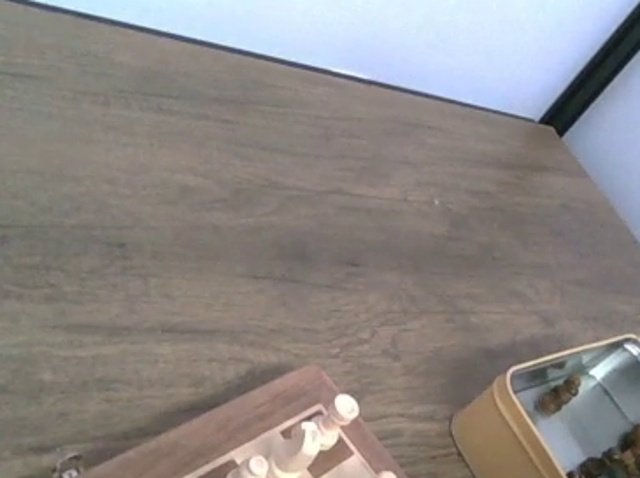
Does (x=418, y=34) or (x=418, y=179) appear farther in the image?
(x=418, y=34)

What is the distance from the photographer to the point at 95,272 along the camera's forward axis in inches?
15.37

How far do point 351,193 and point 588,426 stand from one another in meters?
0.259

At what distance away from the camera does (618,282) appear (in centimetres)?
68.2

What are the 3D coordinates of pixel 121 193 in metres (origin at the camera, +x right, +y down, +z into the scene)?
(-0.125, -0.028, 0.445)

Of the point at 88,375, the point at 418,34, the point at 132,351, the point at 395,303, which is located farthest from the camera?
the point at 418,34

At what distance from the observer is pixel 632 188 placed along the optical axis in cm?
84.7

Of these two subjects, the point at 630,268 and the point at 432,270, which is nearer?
the point at 432,270

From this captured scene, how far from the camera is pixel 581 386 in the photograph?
51.9 cm

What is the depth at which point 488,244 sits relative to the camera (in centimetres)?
61.3

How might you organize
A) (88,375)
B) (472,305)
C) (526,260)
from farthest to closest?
(526,260), (472,305), (88,375)

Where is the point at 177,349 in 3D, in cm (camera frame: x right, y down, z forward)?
(-7.8, 6.1, 37.9)

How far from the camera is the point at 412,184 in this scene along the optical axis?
62.4 cm

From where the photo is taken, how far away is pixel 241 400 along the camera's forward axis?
343 mm

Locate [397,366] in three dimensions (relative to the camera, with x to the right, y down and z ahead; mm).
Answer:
(51, 85, 449)

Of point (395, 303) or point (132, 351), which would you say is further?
point (395, 303)

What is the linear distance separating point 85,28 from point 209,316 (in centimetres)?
27.8

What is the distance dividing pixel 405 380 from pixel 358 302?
66 mm

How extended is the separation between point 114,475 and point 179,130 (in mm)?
295

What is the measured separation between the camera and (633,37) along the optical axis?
84.2 cm

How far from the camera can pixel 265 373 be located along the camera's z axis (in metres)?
0.395

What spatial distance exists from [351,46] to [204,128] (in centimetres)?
26.2

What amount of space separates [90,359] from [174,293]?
72 millimetres
